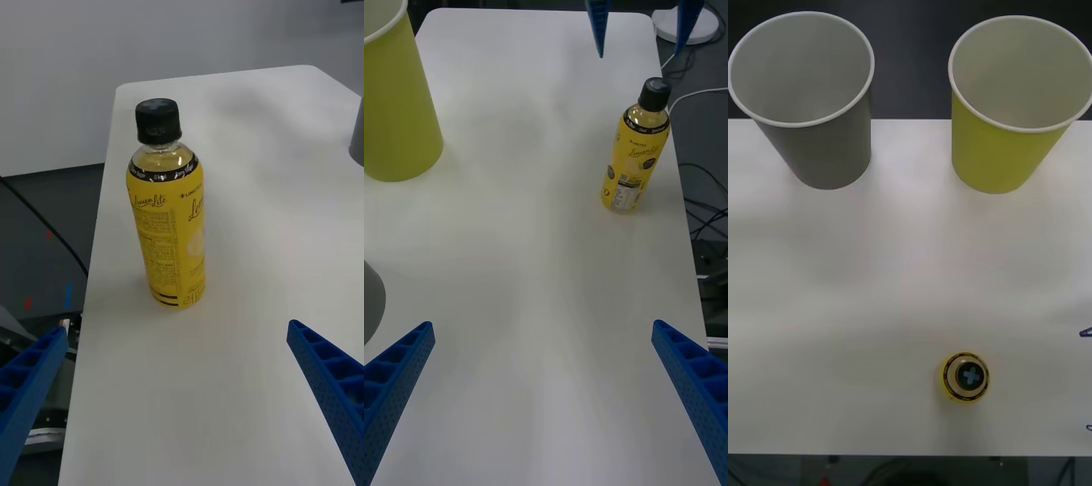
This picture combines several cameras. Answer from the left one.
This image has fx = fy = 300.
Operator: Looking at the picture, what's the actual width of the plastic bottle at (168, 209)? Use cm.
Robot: The plastic bottle at (168, 209): about 5.7 cm.
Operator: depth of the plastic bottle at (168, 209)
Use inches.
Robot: Maybe 8.9 in.
